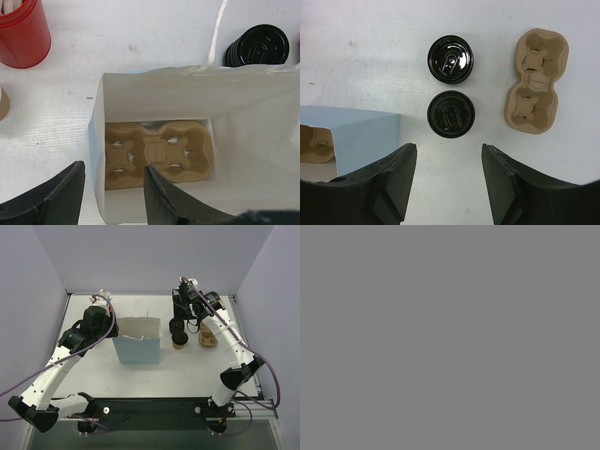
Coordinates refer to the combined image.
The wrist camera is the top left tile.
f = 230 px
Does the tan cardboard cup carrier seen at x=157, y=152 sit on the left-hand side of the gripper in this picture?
nope
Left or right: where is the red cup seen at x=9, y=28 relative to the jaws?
left
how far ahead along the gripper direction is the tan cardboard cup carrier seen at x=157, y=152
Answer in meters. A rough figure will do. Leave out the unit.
0.16
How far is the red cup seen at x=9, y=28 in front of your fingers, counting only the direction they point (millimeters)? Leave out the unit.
203
